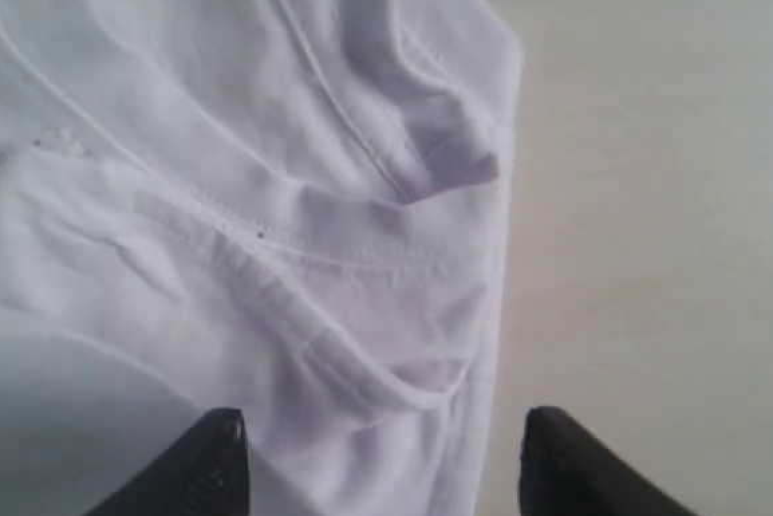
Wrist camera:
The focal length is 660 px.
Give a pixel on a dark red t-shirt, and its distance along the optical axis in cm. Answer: Dark red t-shirt not found
how far is the T-shirt @ 288,271 off the gripper centerline, left or right (cm)? Leave out the unit. Count left as positive. Answer: 2.4
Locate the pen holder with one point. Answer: Not visible
